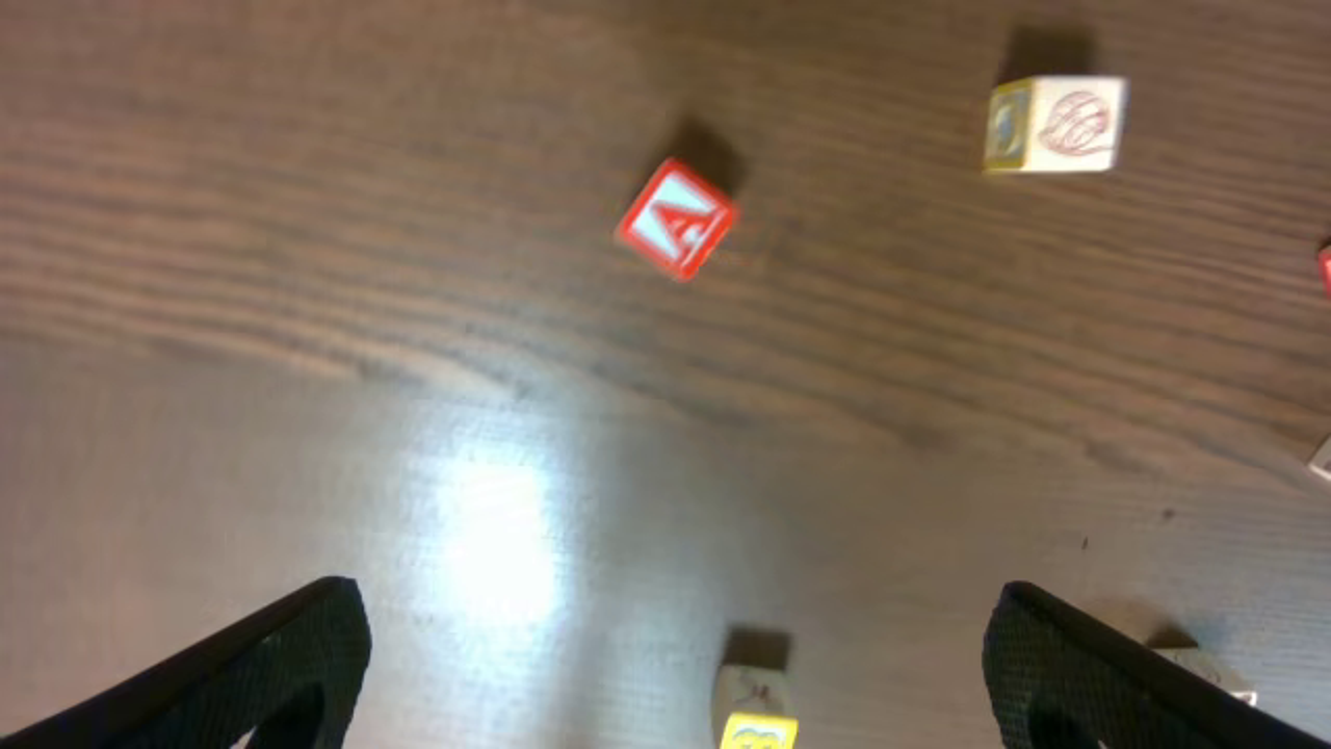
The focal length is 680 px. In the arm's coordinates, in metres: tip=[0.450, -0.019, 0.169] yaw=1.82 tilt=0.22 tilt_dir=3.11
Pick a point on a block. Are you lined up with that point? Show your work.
Block: at (1055, 113)
Where the gripper would land: (640, 353)
Gap right in the image ≈ 0.136 m
Gap up in the image ≈ 0.087 m
Image right, in the arm's axes = (cos(yaw), sin(yaw)) = (cos(1.82), sin(1.82)) = (-0.247, 0.969)
Image up, in the arm's axes = (-sin(yaw), cos(yaw)) = (-0.969, -0.247)
Move = gap right × image right + gap up × image up = 0.136 × (-0.247, 0.969) + 0.087 × (-0.969, -0.247) = (-0.118, 0.110) m
New position = tip + move = (0.450, -0.019) + (-0.118, 0.110) = (0.332, 0.091) m
Length of the move = √((-0.118)² + 0.110²) = 0.161 m
Lined up (within 0.02 m)? 0.161 ≥ 0.02, so no
